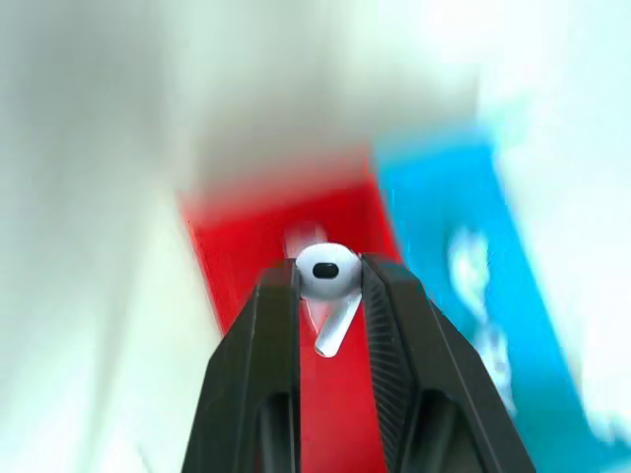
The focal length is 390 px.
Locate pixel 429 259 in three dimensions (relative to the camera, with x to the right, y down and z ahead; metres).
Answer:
(0.063, 0.012, 0.202)

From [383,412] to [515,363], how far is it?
16.2 centimetres

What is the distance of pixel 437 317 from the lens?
0.069 meters

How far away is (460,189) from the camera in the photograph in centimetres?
20.8

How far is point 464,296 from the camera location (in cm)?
20.3

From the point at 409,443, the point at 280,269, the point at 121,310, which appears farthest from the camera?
the point at 121,310

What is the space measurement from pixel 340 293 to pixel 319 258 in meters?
0.010

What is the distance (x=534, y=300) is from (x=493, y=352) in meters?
0.038

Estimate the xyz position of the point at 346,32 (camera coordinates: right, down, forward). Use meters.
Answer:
(0.022, -0.117, 0.222)

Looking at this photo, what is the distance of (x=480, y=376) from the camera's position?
0.061 metres

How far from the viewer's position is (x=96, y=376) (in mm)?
180

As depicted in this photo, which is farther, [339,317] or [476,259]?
[476,259]

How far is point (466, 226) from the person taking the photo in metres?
0.206

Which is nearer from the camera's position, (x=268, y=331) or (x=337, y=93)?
(x=268, y=331)

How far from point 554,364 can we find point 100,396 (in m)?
0.229

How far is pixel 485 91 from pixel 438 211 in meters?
0.089

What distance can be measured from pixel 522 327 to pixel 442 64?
0.157m

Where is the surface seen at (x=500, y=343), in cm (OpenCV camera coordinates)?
(10.0, 5.6, 20.1)

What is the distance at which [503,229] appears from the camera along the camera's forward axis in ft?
0.689

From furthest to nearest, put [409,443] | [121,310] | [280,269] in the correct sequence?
1. [121,310]
2. [280,269]
3. [409,443]

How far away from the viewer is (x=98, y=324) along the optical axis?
0.596 ft

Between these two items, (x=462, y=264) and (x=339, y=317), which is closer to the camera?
(x=339, y=317)

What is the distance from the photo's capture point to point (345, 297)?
0.099 m
